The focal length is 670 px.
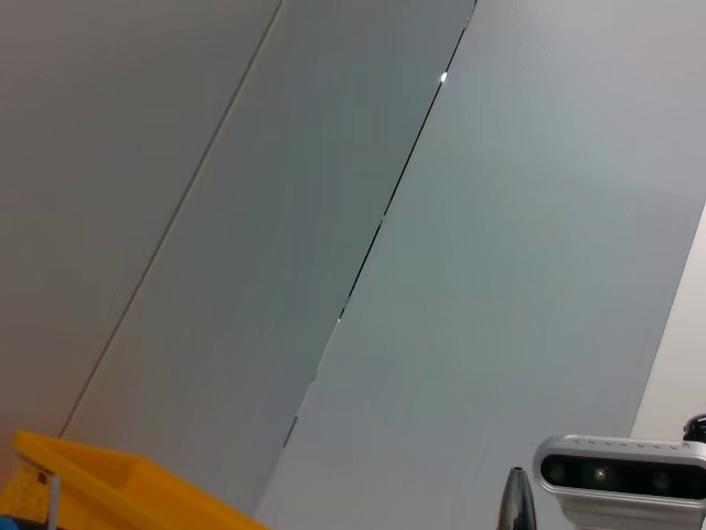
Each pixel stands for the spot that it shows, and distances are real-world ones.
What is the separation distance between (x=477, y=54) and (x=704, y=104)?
0.322m

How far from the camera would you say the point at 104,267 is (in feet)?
1.801

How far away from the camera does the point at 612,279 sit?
2.805ft

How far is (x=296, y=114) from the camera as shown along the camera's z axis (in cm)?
72.1

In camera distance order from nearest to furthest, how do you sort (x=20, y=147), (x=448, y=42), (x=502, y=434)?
(x=20, y=147) < (x=502, y=434) < (x=448, y=42)

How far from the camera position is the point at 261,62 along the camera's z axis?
648 mm

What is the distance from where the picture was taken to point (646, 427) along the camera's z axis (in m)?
2.251

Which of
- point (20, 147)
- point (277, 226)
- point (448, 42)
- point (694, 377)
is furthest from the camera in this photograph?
point (694, 377)

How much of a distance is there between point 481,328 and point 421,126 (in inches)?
12.68

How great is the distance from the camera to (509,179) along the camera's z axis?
3.092ft

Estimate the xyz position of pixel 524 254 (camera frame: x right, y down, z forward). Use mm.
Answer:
(239, -18, 900)

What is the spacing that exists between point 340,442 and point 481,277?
0.950ft

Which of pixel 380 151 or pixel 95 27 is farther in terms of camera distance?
pixel 380 151

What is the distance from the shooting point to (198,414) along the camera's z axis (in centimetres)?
71.8

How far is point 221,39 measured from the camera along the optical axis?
0.591m

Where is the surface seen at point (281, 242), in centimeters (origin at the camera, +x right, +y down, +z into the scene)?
(-7.3, -2.9, 76.4)

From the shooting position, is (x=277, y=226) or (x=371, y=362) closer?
(x=277, y=226)

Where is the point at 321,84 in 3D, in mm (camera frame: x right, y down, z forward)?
(-27, -203, 747)

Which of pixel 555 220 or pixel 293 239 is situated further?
pixel 555 220

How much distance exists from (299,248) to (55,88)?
379 mm

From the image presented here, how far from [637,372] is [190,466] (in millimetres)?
531

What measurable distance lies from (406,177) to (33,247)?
608 mm

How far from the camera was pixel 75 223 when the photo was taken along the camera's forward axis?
0.512 metres
